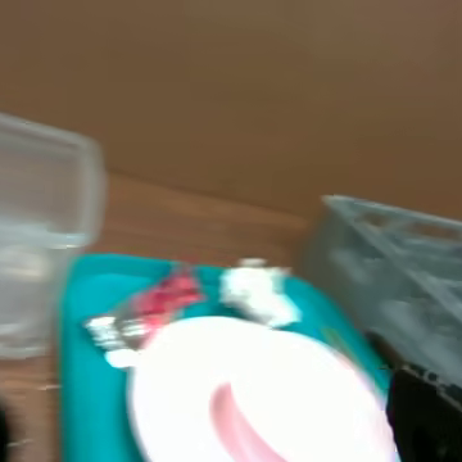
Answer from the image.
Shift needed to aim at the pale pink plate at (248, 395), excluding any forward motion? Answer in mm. Right by 41 millimetres; down by 162 millimetres.
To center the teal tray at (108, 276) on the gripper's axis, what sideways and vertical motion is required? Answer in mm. Left by 79 millimetres; down by 142 millimetres.
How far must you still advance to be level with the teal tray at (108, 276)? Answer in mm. 269 millimetres.
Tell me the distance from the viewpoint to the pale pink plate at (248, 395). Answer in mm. 295 millimetres.
